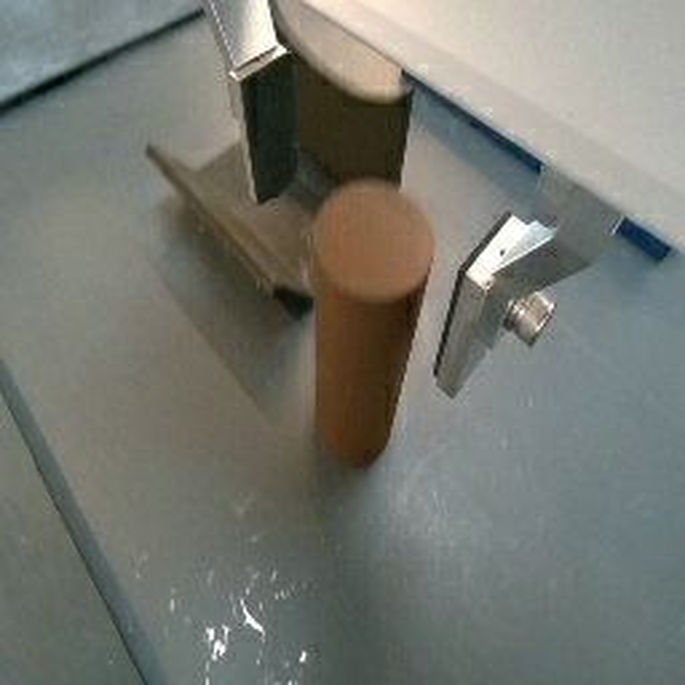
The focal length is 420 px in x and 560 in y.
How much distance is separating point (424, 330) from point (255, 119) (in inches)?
5.67

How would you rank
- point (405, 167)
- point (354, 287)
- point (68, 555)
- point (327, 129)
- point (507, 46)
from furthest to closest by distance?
point (405, 167) > point (327, 129) > point (68, 555) > point (354, 287) > point (507, 46)

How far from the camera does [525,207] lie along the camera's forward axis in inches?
11.55

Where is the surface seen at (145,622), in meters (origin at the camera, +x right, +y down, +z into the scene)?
(-0.081, 0.090, 0.176)

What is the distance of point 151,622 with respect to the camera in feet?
0.579

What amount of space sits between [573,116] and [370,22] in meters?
0.043

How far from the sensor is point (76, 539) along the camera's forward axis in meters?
0.190

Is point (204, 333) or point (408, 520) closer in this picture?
point (408, 520)

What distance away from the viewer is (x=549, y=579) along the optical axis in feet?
0.617

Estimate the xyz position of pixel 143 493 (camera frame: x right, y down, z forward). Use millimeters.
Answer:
(-92, 55, 200)

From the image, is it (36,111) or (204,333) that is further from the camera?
(36,111)

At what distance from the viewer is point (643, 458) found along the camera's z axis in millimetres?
214

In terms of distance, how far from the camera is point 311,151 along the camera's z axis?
0.988 ft

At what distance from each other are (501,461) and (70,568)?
0.655 ft

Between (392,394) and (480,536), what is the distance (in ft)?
0.237

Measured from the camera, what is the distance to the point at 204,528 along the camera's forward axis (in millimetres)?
194

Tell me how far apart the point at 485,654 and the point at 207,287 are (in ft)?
0.671

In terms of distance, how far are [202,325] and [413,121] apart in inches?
8.24

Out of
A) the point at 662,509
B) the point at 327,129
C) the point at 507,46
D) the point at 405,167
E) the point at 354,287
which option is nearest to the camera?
the point at 507,46

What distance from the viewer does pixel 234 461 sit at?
0.682 ft

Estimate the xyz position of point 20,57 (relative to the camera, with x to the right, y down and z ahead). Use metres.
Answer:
(-0.248, -0.169, 0.327)

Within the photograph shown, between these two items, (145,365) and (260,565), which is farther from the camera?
(145,365)

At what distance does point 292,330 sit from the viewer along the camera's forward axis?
243 millimetres
